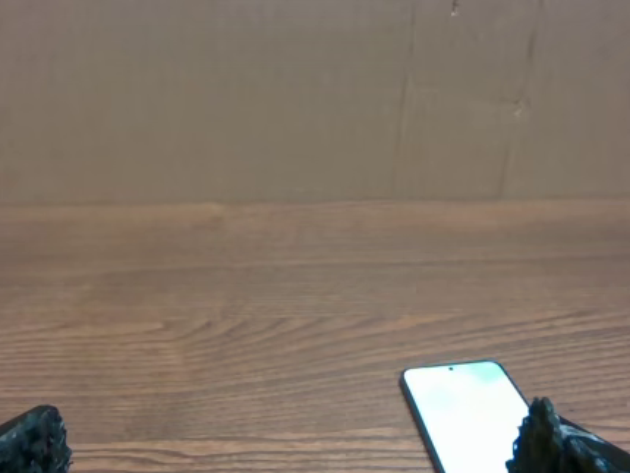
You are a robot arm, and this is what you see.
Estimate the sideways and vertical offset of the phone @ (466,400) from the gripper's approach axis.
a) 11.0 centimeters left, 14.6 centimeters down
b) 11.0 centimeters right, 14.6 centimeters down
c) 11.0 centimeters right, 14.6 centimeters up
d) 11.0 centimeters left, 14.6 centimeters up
b
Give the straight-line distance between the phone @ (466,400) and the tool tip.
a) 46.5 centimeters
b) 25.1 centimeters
b
